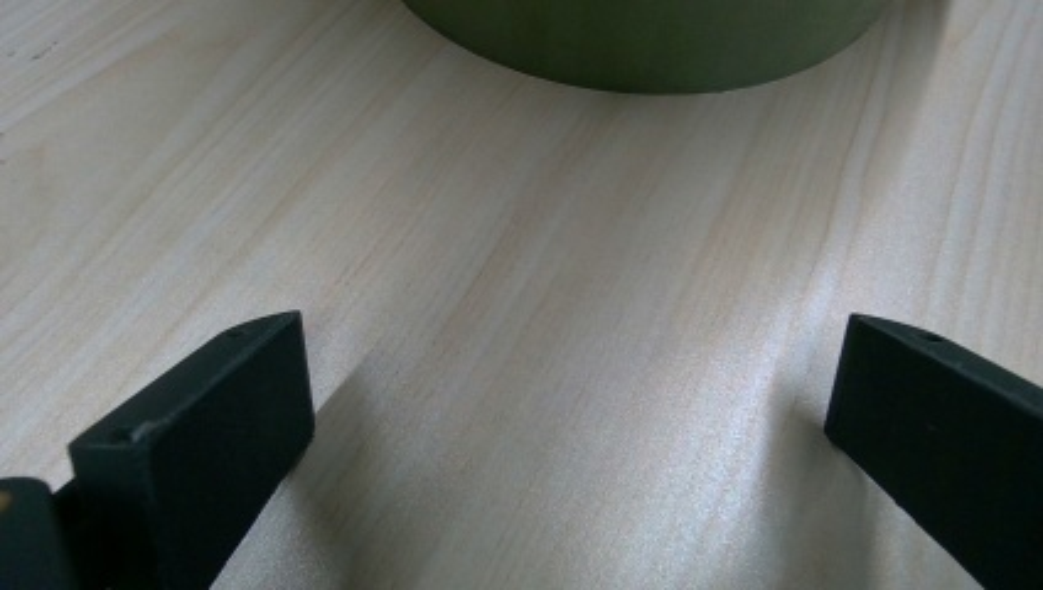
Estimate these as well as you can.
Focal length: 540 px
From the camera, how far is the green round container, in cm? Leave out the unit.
12.1
